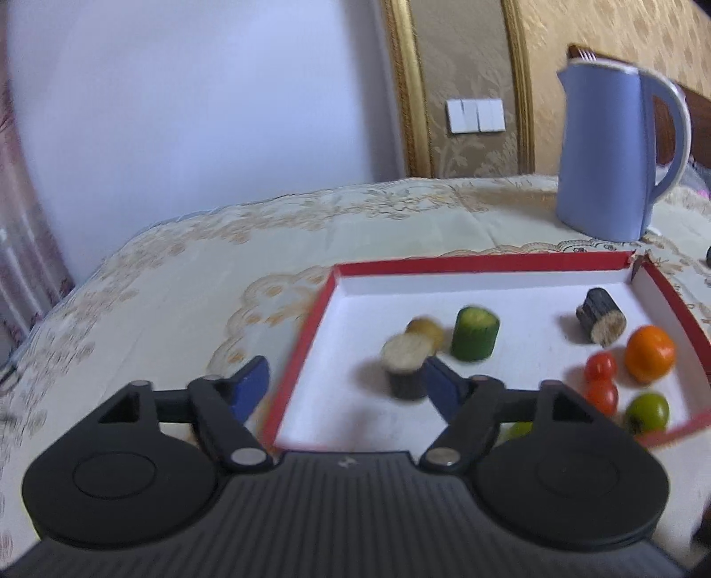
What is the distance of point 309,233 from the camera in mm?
464

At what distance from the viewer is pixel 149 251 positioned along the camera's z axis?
1.746 ft

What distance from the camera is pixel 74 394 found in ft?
0.800

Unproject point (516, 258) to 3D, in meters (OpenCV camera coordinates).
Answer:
(0.153, -0.021, 0.272)

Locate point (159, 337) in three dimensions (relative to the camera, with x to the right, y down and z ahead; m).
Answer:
(-0.201, 0.061, 0.312)

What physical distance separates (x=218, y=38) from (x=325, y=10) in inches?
11.57

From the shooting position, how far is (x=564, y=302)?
250 mm

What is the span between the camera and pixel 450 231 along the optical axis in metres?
0.404

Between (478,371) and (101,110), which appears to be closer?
(478,371)

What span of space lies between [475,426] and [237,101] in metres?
0.923

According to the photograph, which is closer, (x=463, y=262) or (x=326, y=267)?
(x=463, y=262)

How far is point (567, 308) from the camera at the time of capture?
243mm

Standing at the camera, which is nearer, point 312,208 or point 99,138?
point 312,208

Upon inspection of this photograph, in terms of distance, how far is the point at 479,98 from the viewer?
29.04 inches

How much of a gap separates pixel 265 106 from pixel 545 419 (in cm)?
91.3

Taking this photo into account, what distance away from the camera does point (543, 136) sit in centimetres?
81.9

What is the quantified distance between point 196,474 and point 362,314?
24.4 cm

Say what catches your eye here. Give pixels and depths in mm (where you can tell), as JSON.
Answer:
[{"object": "brown round fruit", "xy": [425, 329]}, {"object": "blue kettle", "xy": [618, 151], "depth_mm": 273}, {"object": "red box", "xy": [315, 314], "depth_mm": 260}]
